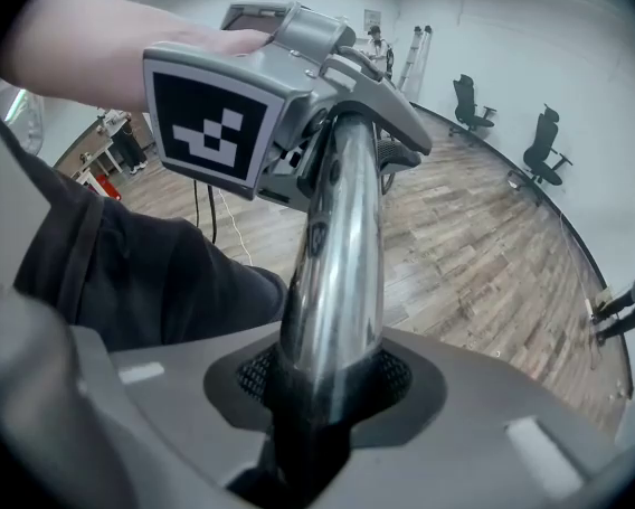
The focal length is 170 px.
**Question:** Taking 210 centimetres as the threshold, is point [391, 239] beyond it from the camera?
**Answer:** No.

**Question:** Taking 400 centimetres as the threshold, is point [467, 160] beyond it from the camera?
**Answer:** No.

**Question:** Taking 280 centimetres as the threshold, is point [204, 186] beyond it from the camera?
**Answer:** No.

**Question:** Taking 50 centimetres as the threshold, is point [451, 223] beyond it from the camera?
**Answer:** Yes.

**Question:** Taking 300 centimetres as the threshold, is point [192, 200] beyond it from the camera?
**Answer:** No.

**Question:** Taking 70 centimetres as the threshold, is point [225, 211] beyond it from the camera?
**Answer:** Yes.

